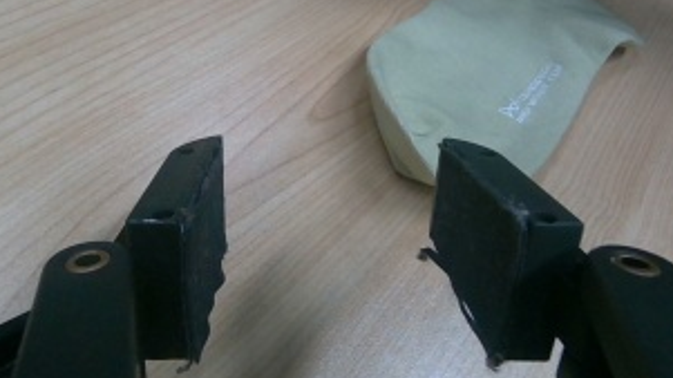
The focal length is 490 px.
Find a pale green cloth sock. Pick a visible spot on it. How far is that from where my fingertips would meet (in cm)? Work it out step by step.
Where the fingertips would meet: at (327, 193), depth: about 11.4 cm
Pale green cloth sock: at (486, 65), depth: about 20.4 cm
Ahead = object depth - fingertip depth = 20.4 - 11.4 = 9.0 cm
Right of the fingertips: about 7.4 cm
Down from the fingertips: about -4.8 cm
Distance = sqrt(ahead^2 + right^2 + down^2) = sqrt(9.0^2 + 7.4^2 + (-4.8)^2) = 12.6 cm
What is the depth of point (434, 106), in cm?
18.2
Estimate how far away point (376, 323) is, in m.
0.130
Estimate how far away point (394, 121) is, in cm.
15.5
